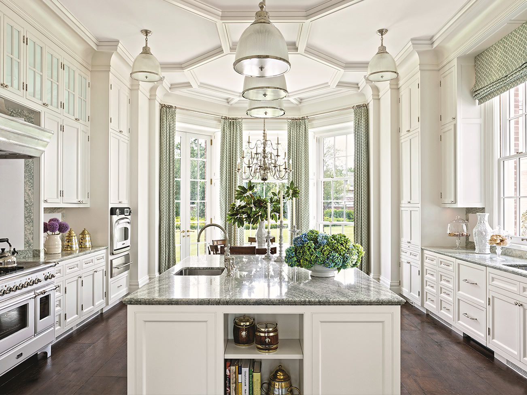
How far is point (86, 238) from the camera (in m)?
4.344
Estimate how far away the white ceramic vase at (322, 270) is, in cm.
255.1
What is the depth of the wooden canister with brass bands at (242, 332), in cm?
216.2
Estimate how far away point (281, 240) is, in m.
3.131
